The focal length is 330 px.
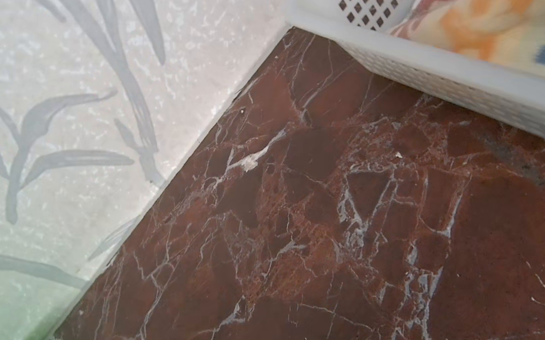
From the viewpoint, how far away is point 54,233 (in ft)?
1.48

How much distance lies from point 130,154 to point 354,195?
1.049ft

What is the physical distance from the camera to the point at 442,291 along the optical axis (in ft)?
0.79

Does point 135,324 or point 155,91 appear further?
point 155,91

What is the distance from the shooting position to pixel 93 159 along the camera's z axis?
0.44m

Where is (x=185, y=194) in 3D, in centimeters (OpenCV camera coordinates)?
(-11.8, 3.2, 43.9)

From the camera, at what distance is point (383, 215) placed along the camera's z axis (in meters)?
0.29

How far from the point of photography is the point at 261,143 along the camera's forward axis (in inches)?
15.86

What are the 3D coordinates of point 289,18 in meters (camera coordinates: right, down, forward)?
(0.013, -0.117, 0.294)

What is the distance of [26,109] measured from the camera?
0.38 meters

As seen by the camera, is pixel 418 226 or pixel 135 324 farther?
pixel 135 324

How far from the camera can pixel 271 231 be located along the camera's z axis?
0.34 m

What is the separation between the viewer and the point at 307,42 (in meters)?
0.43

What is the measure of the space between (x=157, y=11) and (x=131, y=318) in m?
0.35

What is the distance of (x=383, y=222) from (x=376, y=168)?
0.05m

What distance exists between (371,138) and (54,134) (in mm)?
370

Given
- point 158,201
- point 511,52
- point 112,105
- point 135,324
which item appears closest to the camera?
point 511,52

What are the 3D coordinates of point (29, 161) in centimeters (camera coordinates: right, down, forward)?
(-30.4, -0.9, 39.7)

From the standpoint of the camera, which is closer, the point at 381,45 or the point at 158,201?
the point at 381,45

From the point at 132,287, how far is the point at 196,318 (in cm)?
13.0

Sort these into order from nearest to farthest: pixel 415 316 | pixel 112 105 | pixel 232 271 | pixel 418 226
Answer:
pixel 415 316 < pixel 418 226 < pixel 232 271 < pixel 112 105

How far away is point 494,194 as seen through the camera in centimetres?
25.1

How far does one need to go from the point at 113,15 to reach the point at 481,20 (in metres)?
0.36
